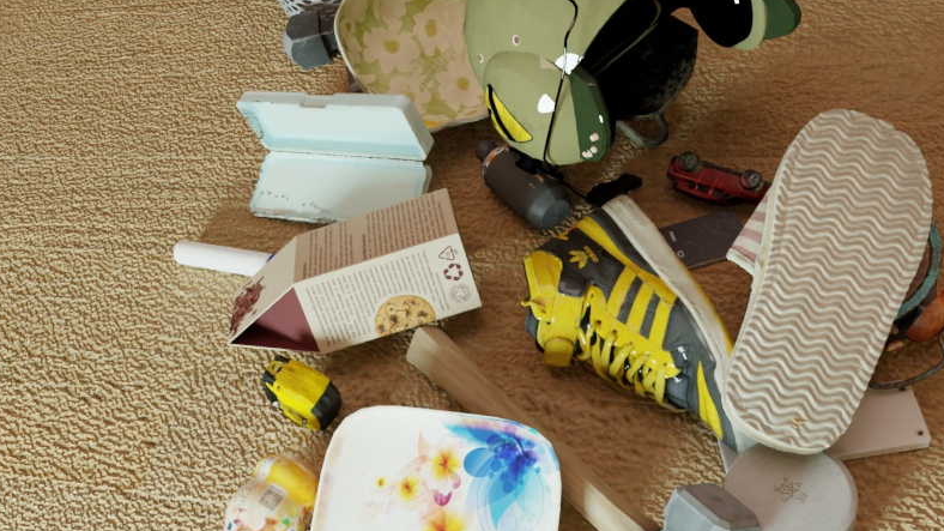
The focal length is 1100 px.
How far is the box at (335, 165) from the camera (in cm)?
100.8
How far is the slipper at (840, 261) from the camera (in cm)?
74.7
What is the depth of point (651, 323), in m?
0.773
